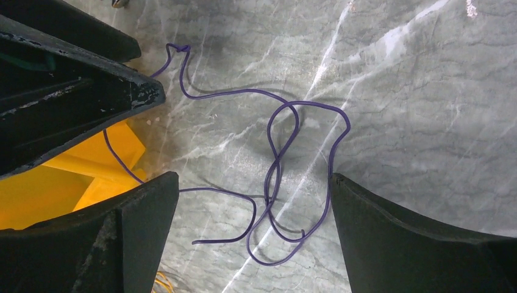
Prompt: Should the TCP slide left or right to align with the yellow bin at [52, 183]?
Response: left

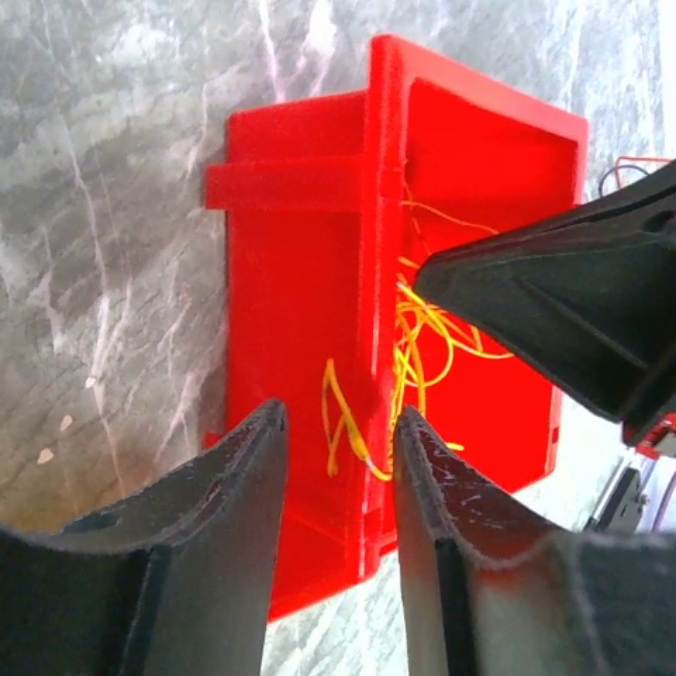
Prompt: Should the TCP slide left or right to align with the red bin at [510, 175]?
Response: right

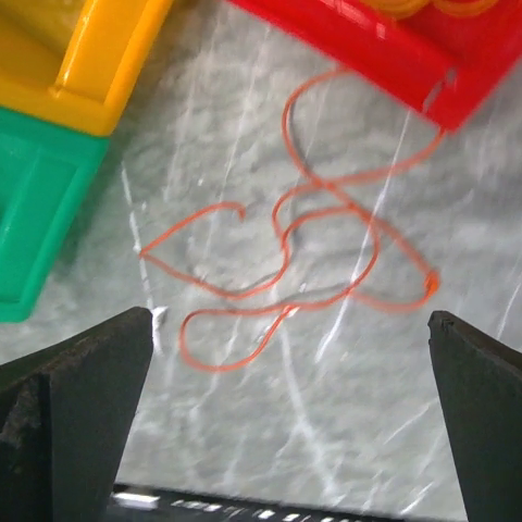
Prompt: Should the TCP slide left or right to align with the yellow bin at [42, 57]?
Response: left

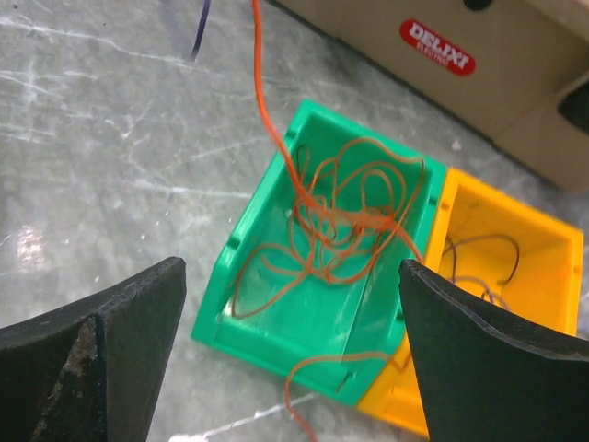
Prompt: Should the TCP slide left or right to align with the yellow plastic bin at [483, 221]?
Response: right

